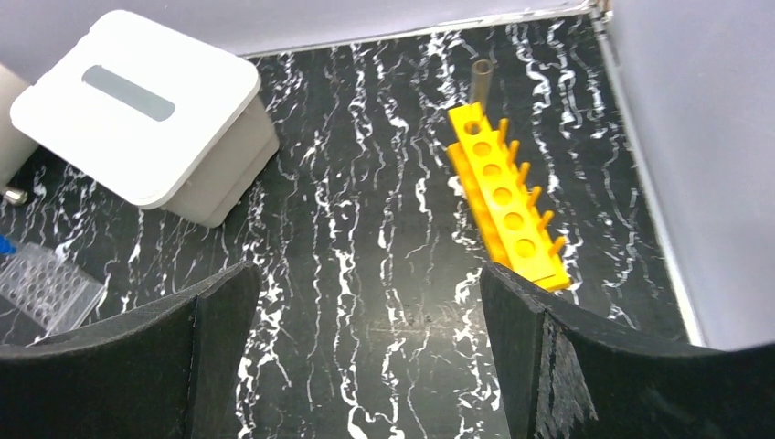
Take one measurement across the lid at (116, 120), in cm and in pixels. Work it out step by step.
Real span: about 21.2 cm
Endpoints: (78, 167), (185, 35)
Span in pixels = sqrt((185 - 78)^2 + (167 - 35)^2) = 170 px
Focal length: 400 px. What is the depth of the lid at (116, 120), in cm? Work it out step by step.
Depth = focal length * real span / span in pixels = 400 * 21.2 / 170 = 49.9 cm
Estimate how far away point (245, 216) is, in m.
0.580
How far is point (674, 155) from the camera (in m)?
0.497
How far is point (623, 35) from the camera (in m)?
0.594
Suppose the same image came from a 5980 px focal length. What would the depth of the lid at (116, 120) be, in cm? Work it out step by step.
Depth = focal length * real span / span in pixels = 5980 * 21.2 / 170 = 745.7 cm
